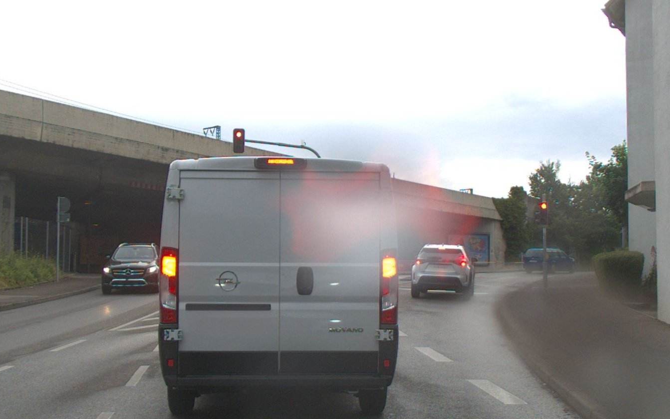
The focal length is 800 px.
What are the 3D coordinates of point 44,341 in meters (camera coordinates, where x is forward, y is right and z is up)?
(12.85, -4.73, -2.04)

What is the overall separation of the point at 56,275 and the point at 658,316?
23.8 m

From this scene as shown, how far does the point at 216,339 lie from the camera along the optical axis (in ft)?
21.5

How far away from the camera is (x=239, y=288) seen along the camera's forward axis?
6.60 meters

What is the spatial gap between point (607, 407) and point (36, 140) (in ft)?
102

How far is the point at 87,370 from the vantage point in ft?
31.7

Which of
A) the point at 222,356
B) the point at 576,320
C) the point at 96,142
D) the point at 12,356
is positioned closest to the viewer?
the point at 222,356

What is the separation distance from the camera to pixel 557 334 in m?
13.1

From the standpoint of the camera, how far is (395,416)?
21.6 feet

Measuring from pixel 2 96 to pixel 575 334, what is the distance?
1072 inches

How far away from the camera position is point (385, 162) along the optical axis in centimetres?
685

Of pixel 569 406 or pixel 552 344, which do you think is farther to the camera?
pixel 552 344

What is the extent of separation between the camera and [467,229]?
72737 millimetres

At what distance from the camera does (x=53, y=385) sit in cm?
870

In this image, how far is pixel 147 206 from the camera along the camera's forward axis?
175ft

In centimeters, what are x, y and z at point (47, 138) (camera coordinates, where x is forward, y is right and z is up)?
(3454, -1248, 296)

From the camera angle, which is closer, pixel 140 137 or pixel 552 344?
pixel 552 344

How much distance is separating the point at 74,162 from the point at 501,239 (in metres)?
45.1

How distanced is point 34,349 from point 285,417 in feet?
22.2

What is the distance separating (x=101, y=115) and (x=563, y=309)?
25.6 m

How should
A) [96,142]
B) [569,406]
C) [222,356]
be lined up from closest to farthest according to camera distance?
[222,356] < [569,406] < [96,142]

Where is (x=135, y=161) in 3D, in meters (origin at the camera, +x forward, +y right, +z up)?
(39.92, -9.97, 2.30)

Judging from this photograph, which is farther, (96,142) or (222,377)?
(96,142)
